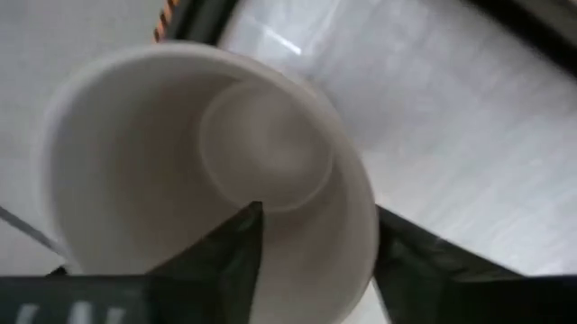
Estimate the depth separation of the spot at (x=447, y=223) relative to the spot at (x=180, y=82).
Roughly 6.3 cm.
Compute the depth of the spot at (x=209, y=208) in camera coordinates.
Approximately 15.8 cm.
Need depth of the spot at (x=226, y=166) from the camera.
It's about 16.9 cm away.
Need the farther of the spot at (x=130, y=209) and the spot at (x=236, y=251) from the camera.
The spot at (x=130, y=209) sits farther back.
